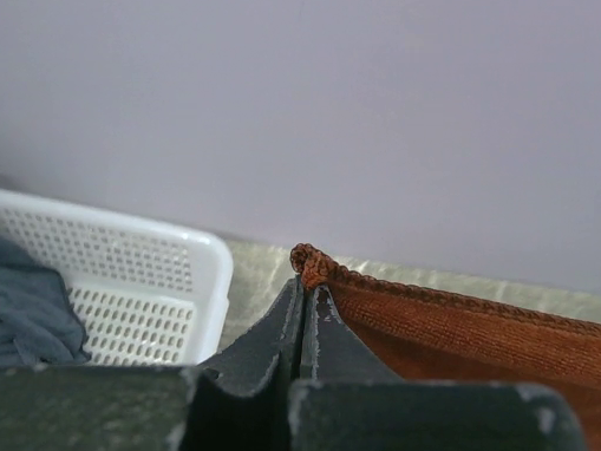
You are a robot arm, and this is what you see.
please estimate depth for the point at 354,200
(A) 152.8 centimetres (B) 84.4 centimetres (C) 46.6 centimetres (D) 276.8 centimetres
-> C
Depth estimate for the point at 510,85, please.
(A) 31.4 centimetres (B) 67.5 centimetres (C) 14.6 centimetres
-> A
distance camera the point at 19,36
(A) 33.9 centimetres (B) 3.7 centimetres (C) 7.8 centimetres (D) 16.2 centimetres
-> A
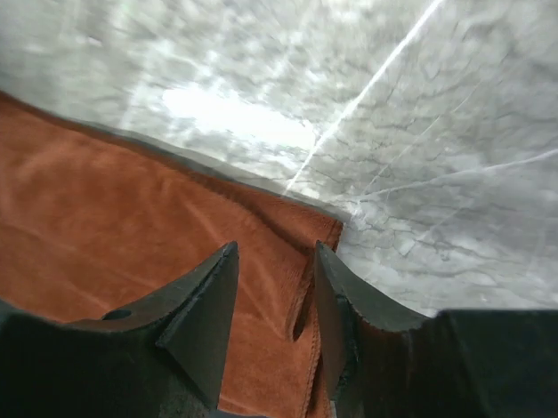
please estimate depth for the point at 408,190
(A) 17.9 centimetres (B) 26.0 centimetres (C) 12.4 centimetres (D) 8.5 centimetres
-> A
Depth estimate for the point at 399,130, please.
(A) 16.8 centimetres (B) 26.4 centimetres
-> A
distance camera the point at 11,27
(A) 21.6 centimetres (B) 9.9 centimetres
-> A
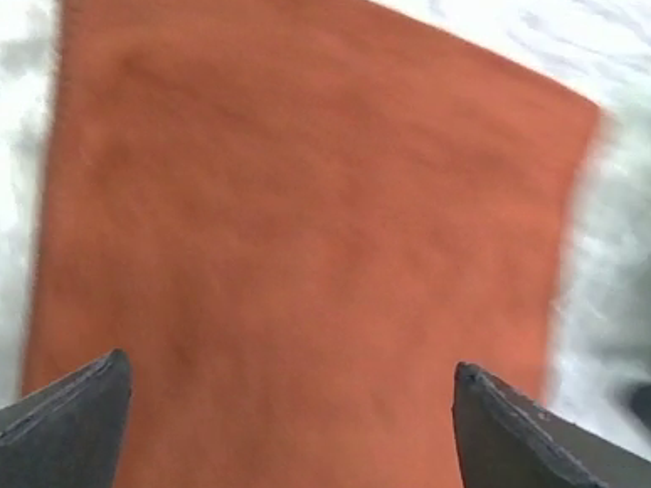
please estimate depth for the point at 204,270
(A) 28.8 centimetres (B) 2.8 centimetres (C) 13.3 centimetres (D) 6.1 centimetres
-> A
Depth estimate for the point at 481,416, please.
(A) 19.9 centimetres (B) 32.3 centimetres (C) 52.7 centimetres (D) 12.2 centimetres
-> D
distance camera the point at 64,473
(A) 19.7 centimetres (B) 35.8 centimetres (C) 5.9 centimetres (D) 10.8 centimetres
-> D
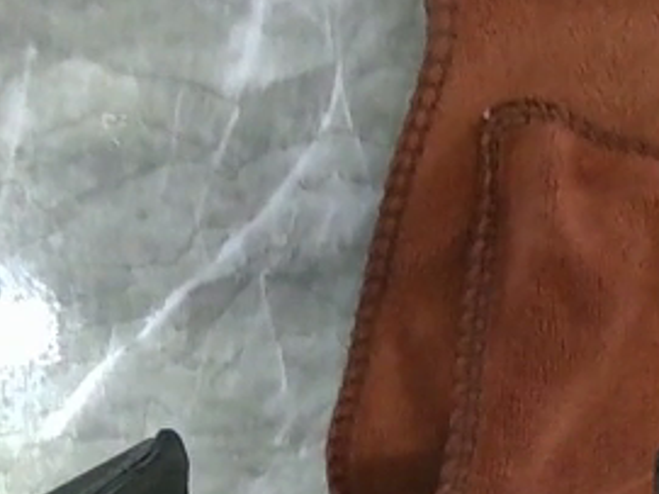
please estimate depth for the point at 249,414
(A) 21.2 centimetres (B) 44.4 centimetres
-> A
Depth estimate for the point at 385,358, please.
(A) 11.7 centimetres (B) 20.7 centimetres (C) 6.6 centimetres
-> B
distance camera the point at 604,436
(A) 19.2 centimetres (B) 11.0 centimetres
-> A
